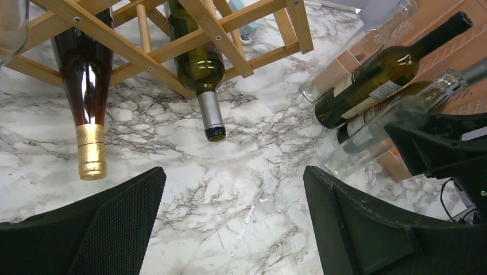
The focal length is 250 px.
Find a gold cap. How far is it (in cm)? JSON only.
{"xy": [90, 134], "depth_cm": 28.6}
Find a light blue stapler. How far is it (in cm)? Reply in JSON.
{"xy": [246, 32], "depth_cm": 55.2}
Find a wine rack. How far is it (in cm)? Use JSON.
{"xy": [70, 14], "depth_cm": 23.8}
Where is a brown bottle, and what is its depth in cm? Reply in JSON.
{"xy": [83, 57], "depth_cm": 29.9}
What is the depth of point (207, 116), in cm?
34.6
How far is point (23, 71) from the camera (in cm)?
29.0
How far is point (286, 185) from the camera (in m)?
0.461
